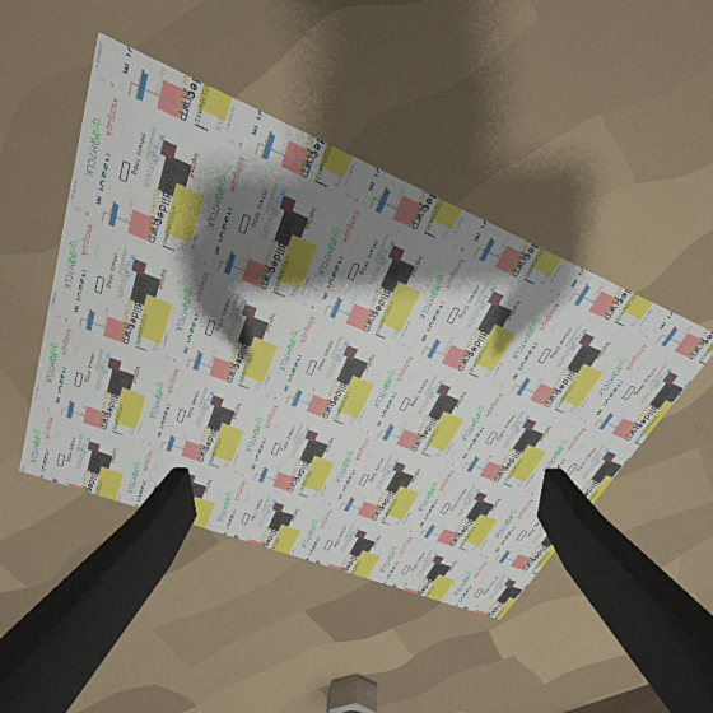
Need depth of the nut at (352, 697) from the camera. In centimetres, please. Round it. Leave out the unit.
28
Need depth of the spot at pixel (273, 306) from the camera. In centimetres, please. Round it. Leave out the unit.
19
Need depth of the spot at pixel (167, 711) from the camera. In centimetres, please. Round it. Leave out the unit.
30
